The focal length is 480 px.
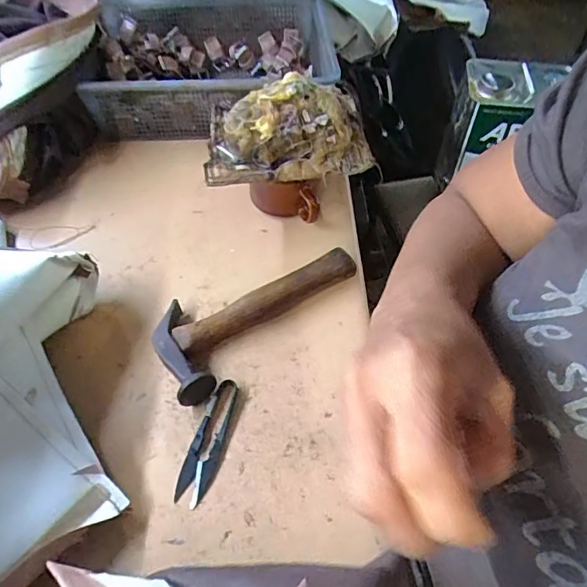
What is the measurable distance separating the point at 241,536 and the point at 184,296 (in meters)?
0.219

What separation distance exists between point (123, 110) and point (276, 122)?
227mm

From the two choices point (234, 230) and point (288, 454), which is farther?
point (234, 230)

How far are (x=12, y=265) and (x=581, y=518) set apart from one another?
40.7 cm

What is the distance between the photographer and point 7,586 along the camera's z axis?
0.293 meters

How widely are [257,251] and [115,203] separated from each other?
0.573ft

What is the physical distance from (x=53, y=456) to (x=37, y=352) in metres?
0.091

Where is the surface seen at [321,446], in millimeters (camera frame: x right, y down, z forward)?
(23, 123, 384)

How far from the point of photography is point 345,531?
348mm

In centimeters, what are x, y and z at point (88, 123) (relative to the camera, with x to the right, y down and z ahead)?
(-23.4, -19.3, 54.4)

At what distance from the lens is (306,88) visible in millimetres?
443

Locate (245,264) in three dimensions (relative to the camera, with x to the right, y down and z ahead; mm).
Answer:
(-49, -30, 486)

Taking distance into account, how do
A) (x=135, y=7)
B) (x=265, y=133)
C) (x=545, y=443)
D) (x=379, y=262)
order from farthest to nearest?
(x=379, y=262) → (x=135, y=7) → (x=265, y=133) → (x=545, y=443)

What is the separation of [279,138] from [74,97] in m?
0.249

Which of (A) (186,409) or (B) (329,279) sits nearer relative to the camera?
(A) (186,409)

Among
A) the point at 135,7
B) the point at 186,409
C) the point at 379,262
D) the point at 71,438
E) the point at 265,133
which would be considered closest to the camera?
the point at 71,438

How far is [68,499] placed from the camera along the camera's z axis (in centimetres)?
32.7

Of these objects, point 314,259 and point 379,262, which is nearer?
point 314,259

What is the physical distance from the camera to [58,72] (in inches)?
19.45

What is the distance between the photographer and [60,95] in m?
0.503

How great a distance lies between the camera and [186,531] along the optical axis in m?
0.347

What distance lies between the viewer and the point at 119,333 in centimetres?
44.0

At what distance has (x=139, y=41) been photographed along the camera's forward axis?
630 mm
